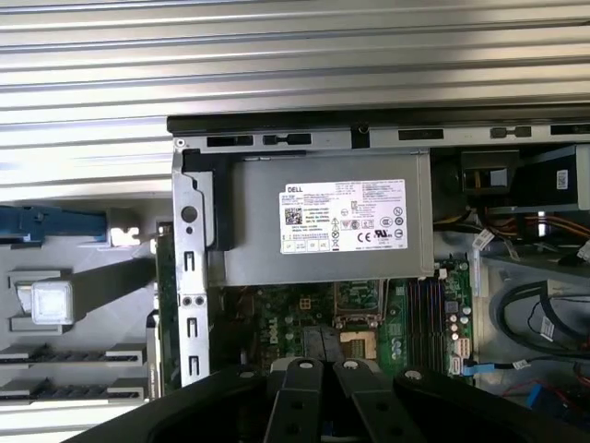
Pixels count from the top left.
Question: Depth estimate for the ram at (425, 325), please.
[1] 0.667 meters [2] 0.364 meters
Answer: 2

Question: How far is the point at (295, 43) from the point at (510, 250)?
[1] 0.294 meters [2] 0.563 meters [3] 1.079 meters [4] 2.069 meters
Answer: 1

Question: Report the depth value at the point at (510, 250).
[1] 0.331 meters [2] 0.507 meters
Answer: 1

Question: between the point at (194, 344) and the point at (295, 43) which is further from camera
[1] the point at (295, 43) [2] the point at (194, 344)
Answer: 1

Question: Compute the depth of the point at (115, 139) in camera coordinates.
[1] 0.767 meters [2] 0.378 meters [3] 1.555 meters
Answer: 2

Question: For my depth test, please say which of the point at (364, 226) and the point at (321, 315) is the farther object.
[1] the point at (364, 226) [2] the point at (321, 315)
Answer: 2

